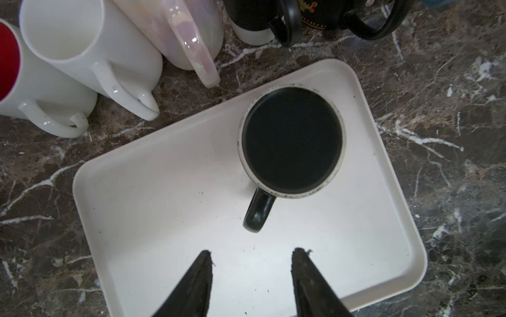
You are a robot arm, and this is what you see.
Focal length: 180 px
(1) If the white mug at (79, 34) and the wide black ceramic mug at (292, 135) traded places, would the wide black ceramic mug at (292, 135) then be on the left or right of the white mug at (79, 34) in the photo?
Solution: Left.
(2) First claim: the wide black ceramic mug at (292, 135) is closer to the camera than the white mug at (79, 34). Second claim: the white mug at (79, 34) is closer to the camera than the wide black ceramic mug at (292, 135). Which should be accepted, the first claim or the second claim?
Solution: The first claim.
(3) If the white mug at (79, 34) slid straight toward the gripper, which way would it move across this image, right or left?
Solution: Right.
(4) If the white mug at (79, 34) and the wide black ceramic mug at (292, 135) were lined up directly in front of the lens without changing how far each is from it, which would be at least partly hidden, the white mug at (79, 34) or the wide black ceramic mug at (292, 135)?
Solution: The white mug.
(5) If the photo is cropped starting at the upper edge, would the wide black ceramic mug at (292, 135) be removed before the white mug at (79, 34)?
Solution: No.
